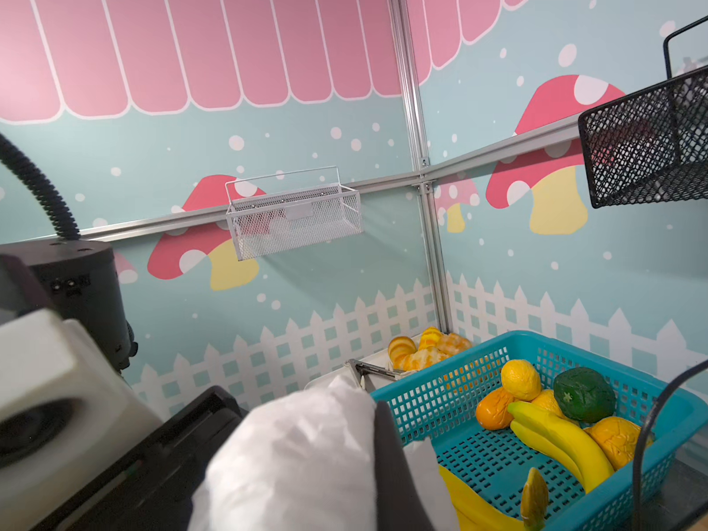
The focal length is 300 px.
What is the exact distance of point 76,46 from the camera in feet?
1.897

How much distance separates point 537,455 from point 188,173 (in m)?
0.787

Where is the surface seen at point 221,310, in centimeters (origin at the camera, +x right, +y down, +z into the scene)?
(-29.6, 9.5, 69.9)

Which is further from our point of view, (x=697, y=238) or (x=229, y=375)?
(x=229, y=375)

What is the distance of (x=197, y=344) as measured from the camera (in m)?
0.690

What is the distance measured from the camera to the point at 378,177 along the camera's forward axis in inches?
30.56

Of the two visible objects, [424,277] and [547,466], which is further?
[424,277]

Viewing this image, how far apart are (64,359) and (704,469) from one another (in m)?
0.624

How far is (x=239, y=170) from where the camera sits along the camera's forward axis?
2.233 ft

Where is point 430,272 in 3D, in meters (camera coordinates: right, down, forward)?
(0.224, 0.017, 0.845)

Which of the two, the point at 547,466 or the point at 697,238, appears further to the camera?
the point at 547,466

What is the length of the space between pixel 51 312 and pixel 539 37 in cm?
62.8

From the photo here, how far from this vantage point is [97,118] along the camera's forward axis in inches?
23.60

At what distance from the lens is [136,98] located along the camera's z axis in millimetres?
613

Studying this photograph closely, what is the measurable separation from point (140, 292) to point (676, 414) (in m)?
0.878

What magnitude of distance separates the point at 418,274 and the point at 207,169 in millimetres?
579

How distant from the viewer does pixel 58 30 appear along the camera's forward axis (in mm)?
569

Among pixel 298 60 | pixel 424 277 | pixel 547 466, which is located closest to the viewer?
pixel 547 466

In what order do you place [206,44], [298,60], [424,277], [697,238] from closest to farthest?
[697,238]
[206,44]
[298,60]
[424,277]

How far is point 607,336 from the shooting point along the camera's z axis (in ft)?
1.473

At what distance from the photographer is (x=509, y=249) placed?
59.7 centimetres

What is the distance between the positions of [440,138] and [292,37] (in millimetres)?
412

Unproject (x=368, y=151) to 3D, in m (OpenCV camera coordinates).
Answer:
(0.041, -0.279, 0.762)
